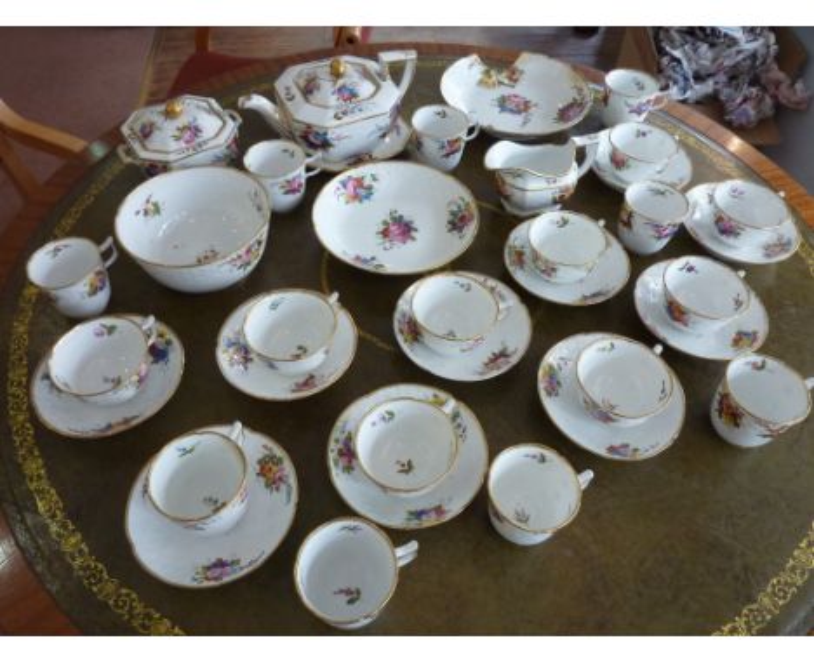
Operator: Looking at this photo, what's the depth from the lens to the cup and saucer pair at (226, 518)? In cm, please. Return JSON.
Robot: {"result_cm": 76.6}
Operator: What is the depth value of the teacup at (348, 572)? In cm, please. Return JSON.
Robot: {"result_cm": 77.5}
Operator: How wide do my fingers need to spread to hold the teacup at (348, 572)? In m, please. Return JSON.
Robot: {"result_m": 0.082}
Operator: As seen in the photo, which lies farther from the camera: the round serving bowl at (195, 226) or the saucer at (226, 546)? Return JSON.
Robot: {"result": "round serving bowl"}
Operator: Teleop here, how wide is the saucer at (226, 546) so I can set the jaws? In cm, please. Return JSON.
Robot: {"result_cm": 13.9}
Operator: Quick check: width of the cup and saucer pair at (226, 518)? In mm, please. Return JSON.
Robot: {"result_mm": 146}
